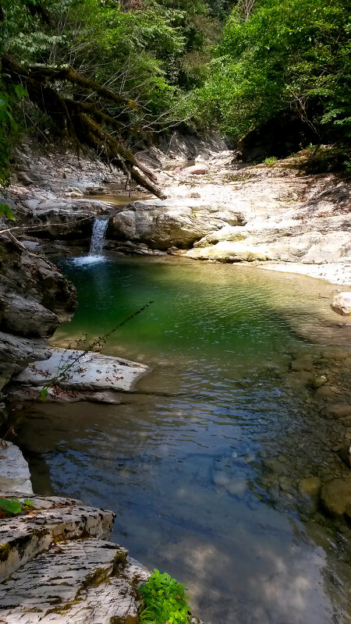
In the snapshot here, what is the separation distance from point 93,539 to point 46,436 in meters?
2.75

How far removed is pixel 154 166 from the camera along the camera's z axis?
1102 inches

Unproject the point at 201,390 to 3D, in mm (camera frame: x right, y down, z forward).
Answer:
(407, 1221, 6059)

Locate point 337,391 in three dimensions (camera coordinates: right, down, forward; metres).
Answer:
(2.41, 1.19, 5.80)

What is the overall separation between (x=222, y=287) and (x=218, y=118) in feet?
102

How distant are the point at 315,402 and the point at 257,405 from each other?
0.85 metres

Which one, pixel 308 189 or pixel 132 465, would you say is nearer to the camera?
pixel 132 465

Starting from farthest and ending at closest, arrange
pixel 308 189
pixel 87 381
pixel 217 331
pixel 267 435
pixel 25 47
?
pixel 308 189, pixel 25 47, pixel 217 331, pixel 87 381, pixel 267 435

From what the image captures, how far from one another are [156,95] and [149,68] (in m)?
3.52

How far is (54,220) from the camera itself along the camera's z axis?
14.2 m

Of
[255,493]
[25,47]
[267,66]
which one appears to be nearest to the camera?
[255,493]

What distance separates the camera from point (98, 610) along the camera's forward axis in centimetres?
165

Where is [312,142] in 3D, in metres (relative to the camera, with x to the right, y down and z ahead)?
(7.29, -9.04, 20.72)

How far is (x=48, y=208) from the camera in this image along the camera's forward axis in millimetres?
14859

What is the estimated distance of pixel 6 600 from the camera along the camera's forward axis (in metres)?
1.63

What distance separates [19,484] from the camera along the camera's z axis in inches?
139

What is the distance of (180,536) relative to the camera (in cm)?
353

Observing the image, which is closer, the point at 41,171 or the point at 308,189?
the point at 308,189

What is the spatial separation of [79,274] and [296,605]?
1087 cm

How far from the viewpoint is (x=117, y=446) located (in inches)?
187

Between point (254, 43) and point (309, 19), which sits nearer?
point (309, 19)

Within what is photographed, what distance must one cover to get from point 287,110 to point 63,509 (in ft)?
76.9

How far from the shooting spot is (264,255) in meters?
12.9
